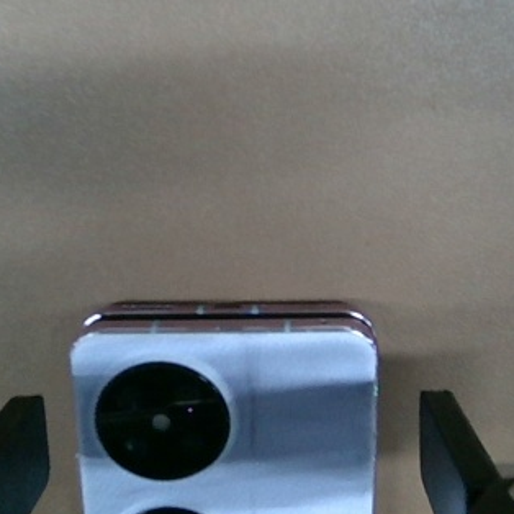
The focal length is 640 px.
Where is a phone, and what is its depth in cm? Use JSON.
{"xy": [226, 431], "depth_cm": 14.9}
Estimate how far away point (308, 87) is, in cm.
15.0
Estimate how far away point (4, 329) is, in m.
0.163
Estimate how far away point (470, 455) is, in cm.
11.8
